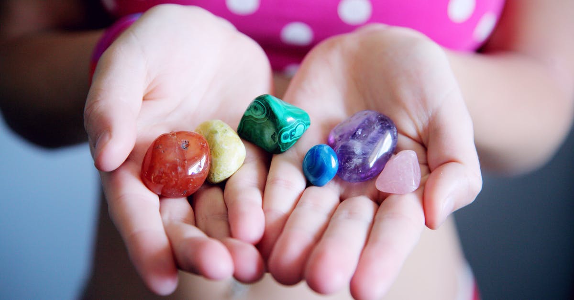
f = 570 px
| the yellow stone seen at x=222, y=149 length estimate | 2.6 cm. |
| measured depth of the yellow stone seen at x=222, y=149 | 24.0 cm. |
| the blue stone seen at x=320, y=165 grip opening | 1.5 cm. |
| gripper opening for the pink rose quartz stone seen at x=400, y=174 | 2.0 cm. |
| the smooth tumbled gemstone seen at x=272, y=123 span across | 3.1 cm. |
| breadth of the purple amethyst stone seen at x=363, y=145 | 2.8 cm. |
